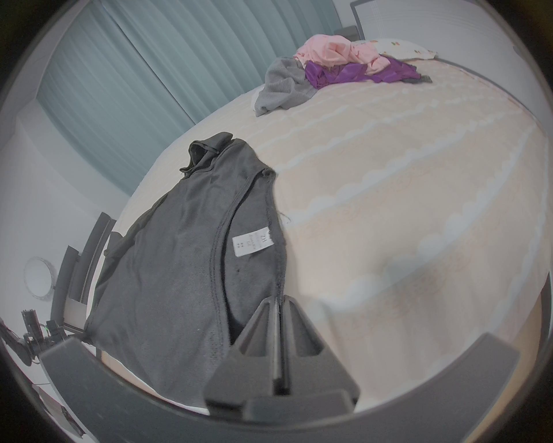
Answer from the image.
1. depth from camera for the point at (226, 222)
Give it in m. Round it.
0.14 m.
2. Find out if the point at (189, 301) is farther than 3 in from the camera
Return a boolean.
True
